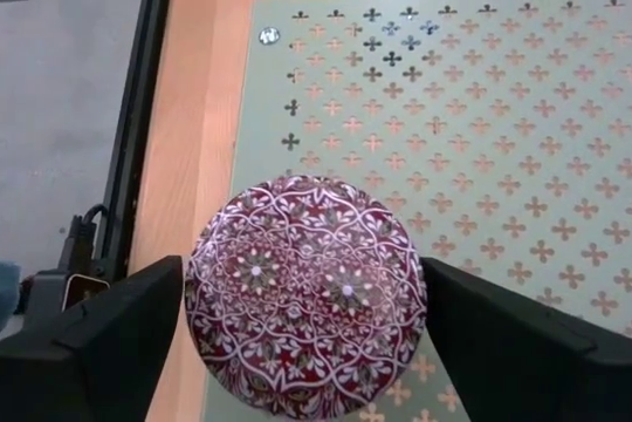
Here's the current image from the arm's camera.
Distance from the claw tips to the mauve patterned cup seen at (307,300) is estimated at 0.020 meters.
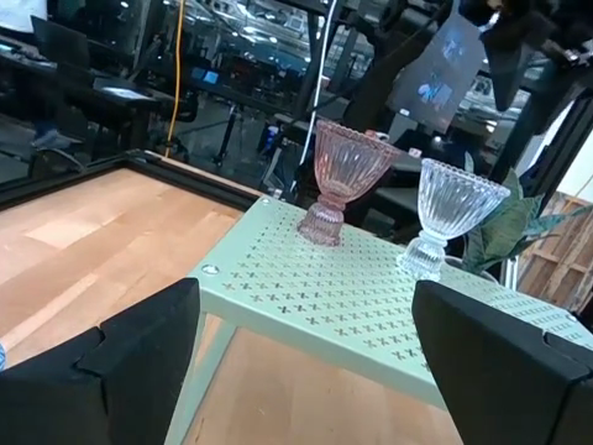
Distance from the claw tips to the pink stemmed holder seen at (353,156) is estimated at 0.205 meters.
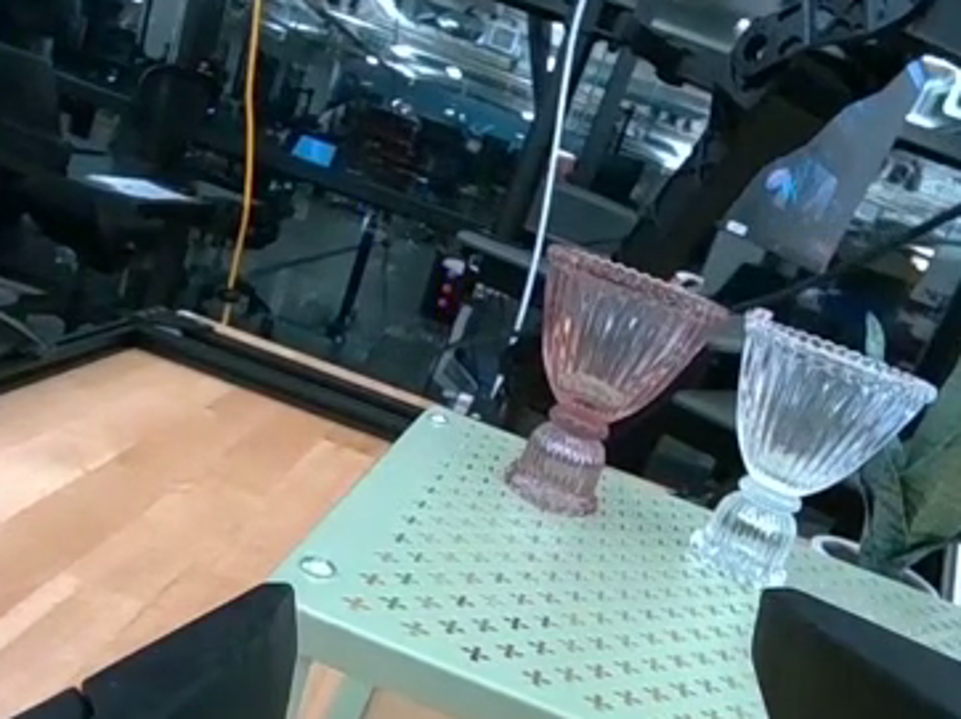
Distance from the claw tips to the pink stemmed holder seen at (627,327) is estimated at 0.202 meters.
